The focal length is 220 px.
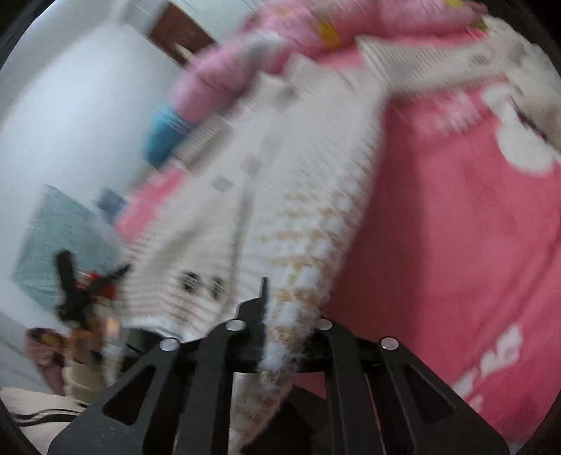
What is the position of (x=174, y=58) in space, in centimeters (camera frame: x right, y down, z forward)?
(-149.5, -250.8, 211.1)

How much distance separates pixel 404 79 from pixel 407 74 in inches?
0.59

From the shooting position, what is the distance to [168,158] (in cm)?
94.4

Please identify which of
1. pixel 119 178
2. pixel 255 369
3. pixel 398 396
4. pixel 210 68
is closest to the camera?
pixel 398 396

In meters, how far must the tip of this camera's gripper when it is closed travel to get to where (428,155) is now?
0.22

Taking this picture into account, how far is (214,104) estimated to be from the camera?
28.57 inches

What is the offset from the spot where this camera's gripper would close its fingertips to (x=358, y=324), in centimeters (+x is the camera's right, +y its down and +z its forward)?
(6.8, 4.3, 3.6)

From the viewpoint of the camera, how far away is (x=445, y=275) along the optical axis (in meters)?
0.13

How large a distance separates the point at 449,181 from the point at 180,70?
11.566 ft

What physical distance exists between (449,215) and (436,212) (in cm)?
1.3

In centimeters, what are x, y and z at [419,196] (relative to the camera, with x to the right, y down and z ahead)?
(13.9, -3.4, 17.9)

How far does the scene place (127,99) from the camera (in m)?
1.88

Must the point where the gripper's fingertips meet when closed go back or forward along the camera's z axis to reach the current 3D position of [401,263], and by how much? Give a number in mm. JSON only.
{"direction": "forward", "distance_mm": 36}

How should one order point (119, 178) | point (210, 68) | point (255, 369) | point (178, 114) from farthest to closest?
point (119, 178) → point (178, 114) → point (210, 68) → point (255, 369)

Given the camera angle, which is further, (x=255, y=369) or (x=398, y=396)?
(x=255, y=369)

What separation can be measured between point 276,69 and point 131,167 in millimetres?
2312

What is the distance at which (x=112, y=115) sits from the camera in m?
1.78

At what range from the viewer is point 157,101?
85.83 inches

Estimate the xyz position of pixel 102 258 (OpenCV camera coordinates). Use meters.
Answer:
(-2.013, 0.306, 1.889)

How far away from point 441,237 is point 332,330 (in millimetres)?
141

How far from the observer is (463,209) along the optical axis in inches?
5.55

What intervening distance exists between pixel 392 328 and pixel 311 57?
2.411 feet

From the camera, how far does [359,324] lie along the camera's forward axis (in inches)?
6.50

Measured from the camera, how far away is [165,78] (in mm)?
2172

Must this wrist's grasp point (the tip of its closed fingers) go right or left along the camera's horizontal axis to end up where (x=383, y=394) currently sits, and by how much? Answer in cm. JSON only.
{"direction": "right", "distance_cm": 3.3}

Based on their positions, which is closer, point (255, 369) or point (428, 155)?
point (255, 369)
